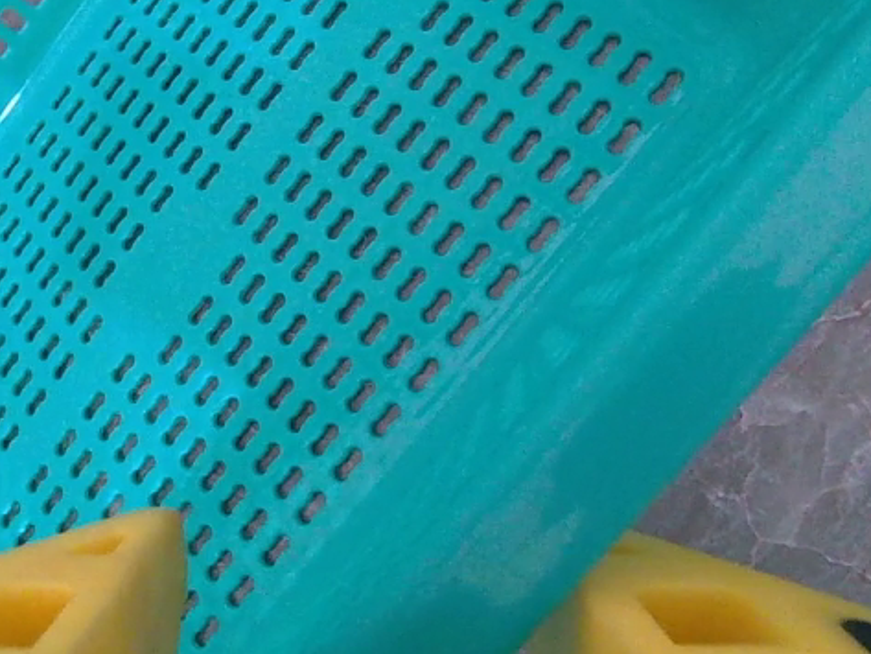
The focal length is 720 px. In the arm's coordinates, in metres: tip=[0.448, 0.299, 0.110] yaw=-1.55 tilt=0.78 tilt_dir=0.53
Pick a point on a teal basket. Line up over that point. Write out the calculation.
Teal basket: pixel (361, 205)
Spot straight below the gripper: (507, 488)
Offset right in the picture ~ -0.035 m
Offset up in the picture ~ 0.071 m
Picture right, in the arm's axes = (cos(yaw), sin(yaw)) = (cos(-1.55), sin(-1.55)) = (0.021, -1.000)
Picture up, in the arm's axes = (-sin(yaw), cos(yaw)) = (1.000, 0.021)
Move = offset right * picture right + offset up * picture up = -0.035 * (0.021, -1.000) + 0.071 * (1.000, 0.021) = (0.070, 0.036) m
Goal = tip + move = (0.448, 0.299) + (0.070, 0.036) = (0.518, 0.335) m
Distance to move = sqrt(0.070**2 + 0.036**2) = 0.079 m
Lined up before moving (within 0.02 m)? 0.079 >= 0.02, so no
